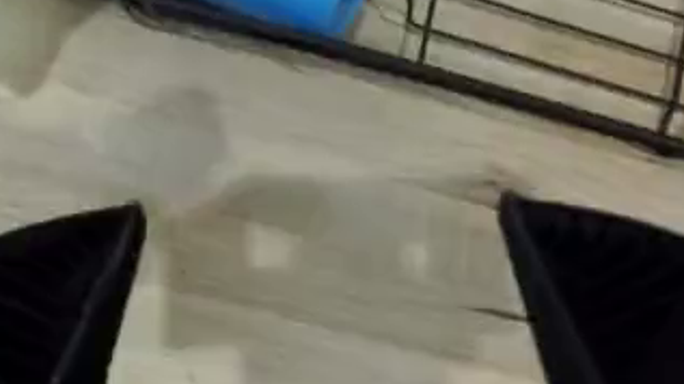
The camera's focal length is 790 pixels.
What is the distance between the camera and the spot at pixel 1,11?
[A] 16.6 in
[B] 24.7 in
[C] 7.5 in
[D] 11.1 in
A
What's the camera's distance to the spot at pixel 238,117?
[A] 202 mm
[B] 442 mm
B
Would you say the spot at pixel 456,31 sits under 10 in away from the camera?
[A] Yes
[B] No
B
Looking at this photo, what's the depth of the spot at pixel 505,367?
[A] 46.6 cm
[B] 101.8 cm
A
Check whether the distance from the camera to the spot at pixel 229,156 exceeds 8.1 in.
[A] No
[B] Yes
B
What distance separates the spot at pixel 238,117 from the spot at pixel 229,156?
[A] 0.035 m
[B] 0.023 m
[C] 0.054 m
B
